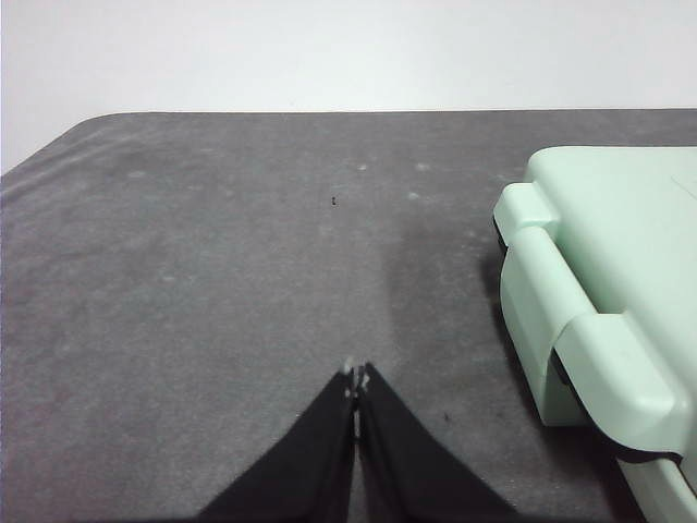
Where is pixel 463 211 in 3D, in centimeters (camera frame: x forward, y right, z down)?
(44.1, 9.5, -4.5)

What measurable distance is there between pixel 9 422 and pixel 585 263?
30.0 cm

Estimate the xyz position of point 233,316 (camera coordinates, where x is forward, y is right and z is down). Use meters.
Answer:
(0.324, -0.081, 0.036)

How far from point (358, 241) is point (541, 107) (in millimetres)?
437

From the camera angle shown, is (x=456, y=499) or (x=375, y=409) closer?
(x=456, y=499)

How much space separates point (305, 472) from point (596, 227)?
21.4 cm

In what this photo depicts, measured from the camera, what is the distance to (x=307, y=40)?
0.64 m

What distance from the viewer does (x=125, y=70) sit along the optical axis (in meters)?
0.65

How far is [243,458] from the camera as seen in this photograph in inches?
9.33

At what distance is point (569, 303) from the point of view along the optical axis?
21.3 cm

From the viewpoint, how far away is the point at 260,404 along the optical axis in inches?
10.38

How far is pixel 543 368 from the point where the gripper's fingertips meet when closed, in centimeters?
13.2

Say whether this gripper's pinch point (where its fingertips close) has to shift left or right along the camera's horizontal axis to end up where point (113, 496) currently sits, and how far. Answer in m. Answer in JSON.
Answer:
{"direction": "left", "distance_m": 0.109}

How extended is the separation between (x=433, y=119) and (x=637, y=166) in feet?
1.27

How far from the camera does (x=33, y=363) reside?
11.41 inches

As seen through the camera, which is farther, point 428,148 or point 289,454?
point 428,148

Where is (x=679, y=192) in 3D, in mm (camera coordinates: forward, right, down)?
(269, 174, -38)

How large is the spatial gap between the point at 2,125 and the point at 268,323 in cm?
61.6

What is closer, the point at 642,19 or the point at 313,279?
the point at 313,279

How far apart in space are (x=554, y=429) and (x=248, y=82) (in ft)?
1.91

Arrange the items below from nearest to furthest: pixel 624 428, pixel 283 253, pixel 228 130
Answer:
1. pixel 624 428
2. pixel 283 253
3. pixel 228 130

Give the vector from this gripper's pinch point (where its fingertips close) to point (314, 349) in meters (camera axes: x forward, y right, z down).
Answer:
(0.175, -0.027, 0.023)

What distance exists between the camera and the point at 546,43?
648 millimetres

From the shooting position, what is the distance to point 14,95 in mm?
668

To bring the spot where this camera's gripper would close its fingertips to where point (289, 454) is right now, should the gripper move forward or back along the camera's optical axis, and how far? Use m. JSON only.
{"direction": "back", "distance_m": 0.042}

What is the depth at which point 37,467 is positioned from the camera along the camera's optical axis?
0.764 feet

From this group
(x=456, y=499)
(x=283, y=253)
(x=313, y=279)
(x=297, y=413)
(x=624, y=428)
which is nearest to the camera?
(x=456, y=499)
